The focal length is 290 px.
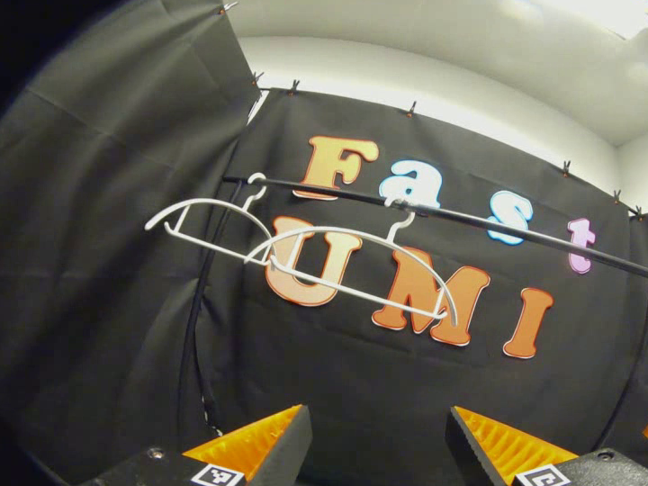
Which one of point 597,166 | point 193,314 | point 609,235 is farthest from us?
point 597,166

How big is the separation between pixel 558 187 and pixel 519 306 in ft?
1.97

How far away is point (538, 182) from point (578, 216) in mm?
230

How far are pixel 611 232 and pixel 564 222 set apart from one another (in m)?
0.24

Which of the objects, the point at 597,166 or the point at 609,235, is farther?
the point at 597,166

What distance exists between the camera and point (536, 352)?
2.351 ft

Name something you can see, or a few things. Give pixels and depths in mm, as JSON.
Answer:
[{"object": "black rail", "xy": [457, 218], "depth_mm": 409}]

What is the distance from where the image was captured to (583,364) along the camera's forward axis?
1.991 ft

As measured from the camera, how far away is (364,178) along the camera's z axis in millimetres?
1009

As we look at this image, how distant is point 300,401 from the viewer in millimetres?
884

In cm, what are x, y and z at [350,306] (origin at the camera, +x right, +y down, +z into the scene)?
(8.4, 23.5, 91.8)

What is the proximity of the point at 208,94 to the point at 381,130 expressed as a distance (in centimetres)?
68.6

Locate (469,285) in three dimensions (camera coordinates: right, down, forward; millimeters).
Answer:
(477, 155, 851)

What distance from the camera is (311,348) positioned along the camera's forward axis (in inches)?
36.25

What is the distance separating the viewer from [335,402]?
85.5 cm

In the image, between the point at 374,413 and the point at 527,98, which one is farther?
the point at 527,98

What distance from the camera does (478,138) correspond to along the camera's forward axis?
102.5cm

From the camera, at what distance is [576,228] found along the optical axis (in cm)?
78.3
